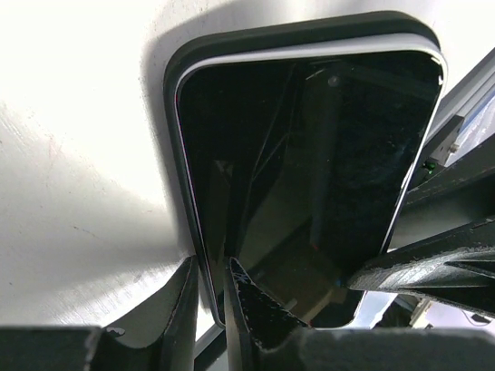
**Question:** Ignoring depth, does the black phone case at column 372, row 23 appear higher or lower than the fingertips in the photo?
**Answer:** higher

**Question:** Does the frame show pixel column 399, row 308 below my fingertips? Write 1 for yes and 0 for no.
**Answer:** 1

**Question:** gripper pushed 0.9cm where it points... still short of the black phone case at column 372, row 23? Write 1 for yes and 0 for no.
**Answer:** 1

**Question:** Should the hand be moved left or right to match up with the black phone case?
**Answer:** right

